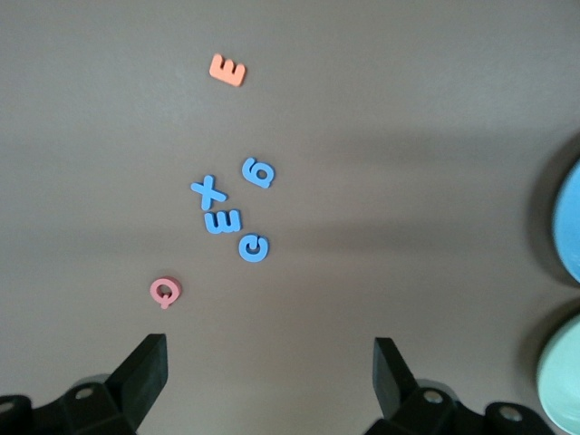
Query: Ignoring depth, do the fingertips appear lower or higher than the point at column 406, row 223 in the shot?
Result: lower
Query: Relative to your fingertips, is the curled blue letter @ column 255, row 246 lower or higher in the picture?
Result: higher
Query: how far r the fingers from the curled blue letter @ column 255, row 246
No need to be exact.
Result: approx. 0.23 meters
